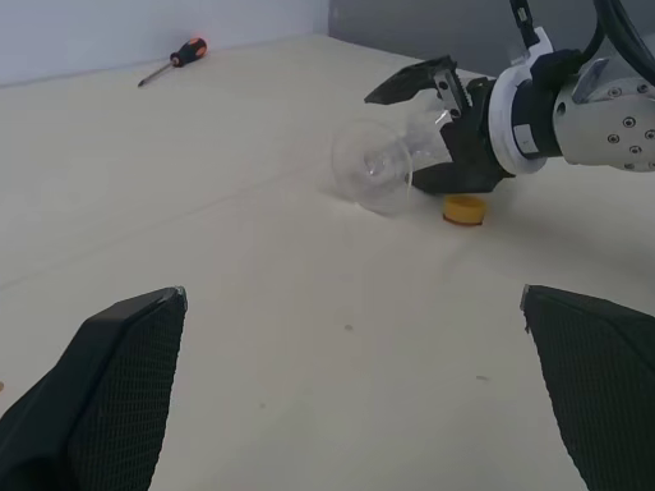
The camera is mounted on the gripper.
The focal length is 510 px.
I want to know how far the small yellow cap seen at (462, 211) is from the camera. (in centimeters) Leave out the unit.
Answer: 35.8
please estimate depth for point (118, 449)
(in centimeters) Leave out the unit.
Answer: 6.7
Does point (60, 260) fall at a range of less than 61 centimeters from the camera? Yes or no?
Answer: yes
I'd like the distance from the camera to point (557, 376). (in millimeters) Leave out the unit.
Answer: 90
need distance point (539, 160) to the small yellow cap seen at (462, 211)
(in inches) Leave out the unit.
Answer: 2.3
